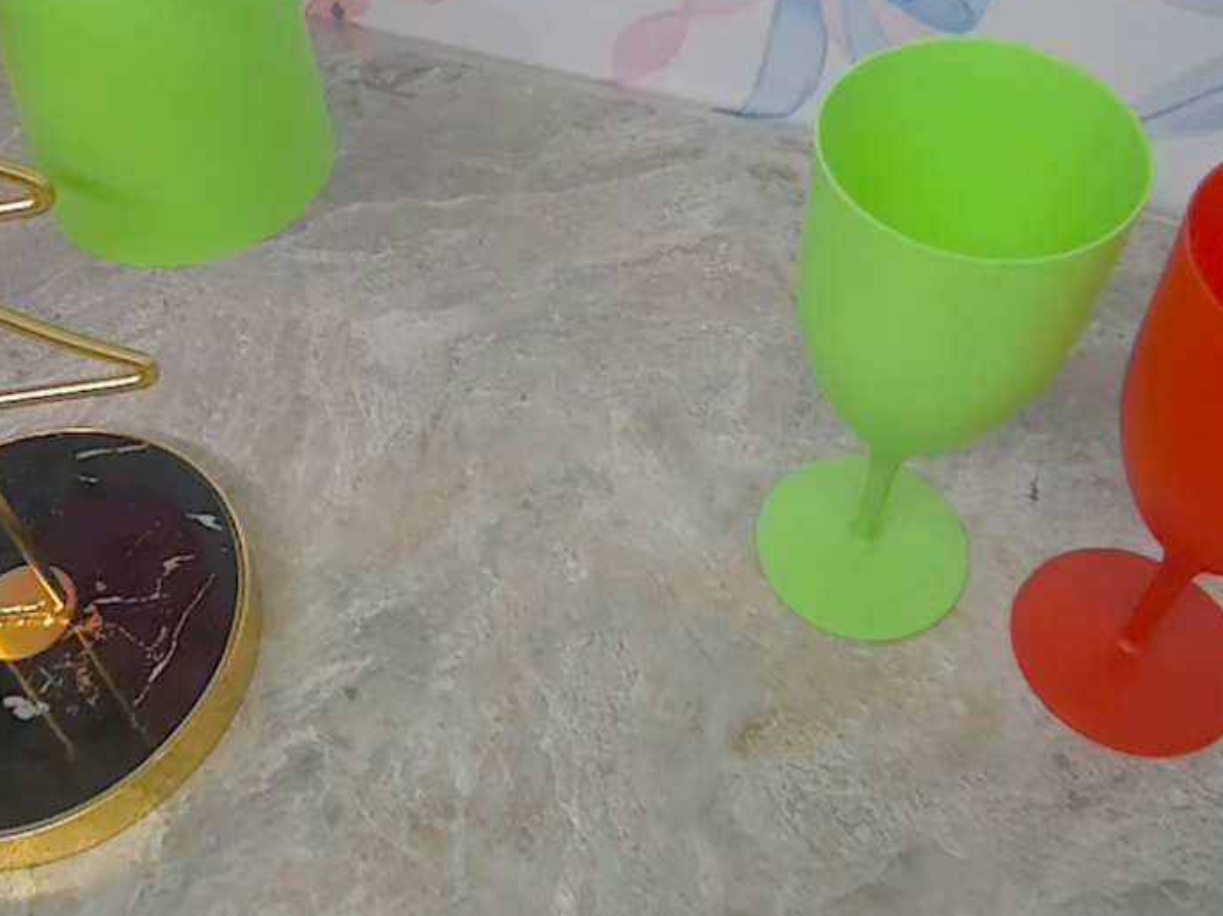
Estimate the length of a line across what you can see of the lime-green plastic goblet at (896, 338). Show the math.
Real span ≈ 18.4 cm
Edges: (777, 591), (1033, 50)
Span in the image = √((1033 − 777)² + (591 − 50)²) = 599 px
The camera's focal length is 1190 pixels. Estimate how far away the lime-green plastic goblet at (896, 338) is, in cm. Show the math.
Distance from the camera = focal length × real span / span in the image = 1190 × 18.4 / 599 = 36.6 cm
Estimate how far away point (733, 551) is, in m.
0.434
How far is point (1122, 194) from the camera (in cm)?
30.0
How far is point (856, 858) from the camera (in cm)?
36.9
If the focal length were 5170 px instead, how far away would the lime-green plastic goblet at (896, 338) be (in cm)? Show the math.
Distance from the camera = focal length × real span / span in the image = 5170 × 18.4 / 599 = 158.8 cm
